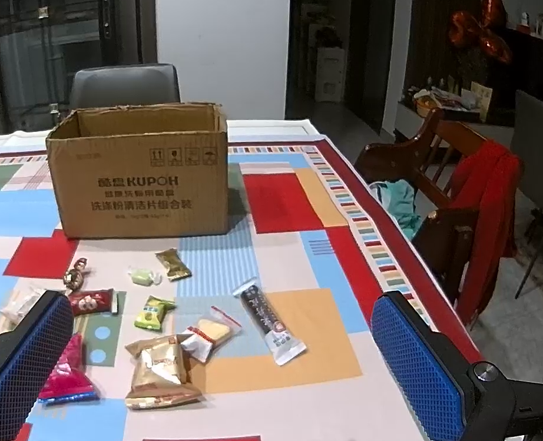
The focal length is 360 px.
**Depth check: which is nearer the camera, the black bar at 271,321 or the gold packet at 162,371?**
The gold packet.

**Depth check: which is nearer the camera, the pink packet at 68,371 or the red candy at 92,302?**
The pink packet.

**Depth check: which is nearer the camera, the green candy at 153,311 or the red garment at 477,209?**
The green candy.

**Depth check: which is nearer the camera, the spot at 73,33 or the open cardboard box at 139,183?**
The open cardboard box at 139,183.

